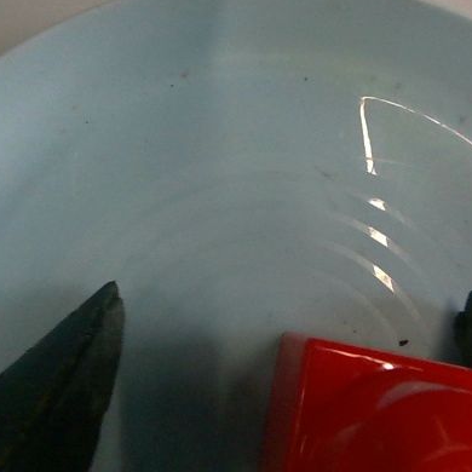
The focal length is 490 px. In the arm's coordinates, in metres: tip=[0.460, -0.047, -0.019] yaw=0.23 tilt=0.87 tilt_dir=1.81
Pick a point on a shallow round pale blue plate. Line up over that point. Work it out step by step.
Shallow round pale blue plate: at (324, 157)
Where the gripper would land: (288, 307)
Offset right in the picture ≈ 0.009 m
Offset up in the picture ≈ 0.034 m
Picture right, in the arm's axes = (cos(yaw), sin(yaw)) = (cos(0.23), sin(0.23)) = (0.974, 0.228)
Picture up, in the arm's axes = (-sin(yaw), cos(yaw)) = (-0.228, 0.974)
Move = offset right * picture right + offset up * picture up = 0.009 * (0.974, 0.228) + 0.034 * (-0.228, 0.974) = (0.001, 0.035) m
Goal = tip + move = (0.460, -0.047) + (0.001, 0.035) = (0.461, -0.012) m
Length of the move = sqrt(0.001^2 + 0.035^2) = 0.035 m
Lined up before moving (within 0.02 m)? 0.035 >= 0.02, so no
